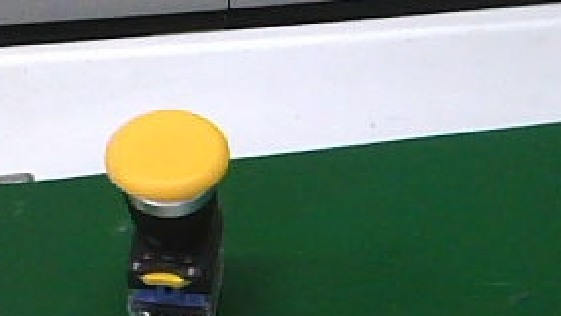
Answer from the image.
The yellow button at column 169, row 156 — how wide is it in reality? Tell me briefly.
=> The true width of the yellow button at column 169, row 156 is 3.6 cm.
